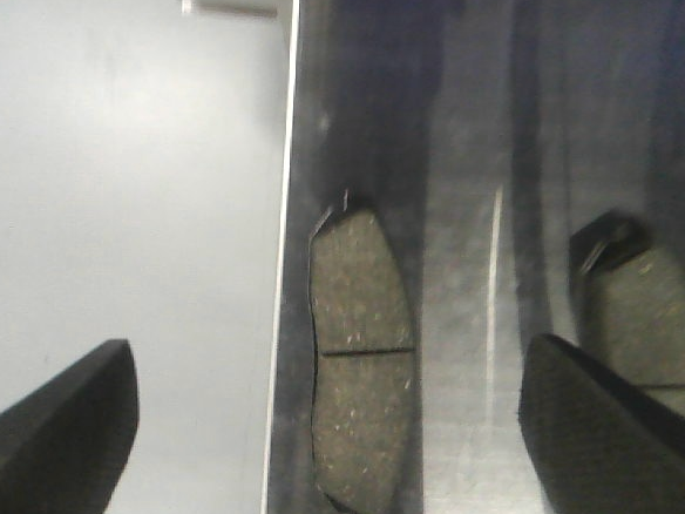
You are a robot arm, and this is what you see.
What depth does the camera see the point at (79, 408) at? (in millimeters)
About 91 millimeters from the camera.

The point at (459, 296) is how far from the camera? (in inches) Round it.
Depth: 8 inches.

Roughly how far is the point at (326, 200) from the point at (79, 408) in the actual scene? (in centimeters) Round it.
Best guess: 13 centimeters.

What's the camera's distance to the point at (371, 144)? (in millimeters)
Roughly 208 millimeters.

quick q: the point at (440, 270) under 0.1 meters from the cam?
Nope.

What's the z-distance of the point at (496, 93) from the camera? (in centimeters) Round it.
The camera is 21 centimeters from the point at (496, 93).

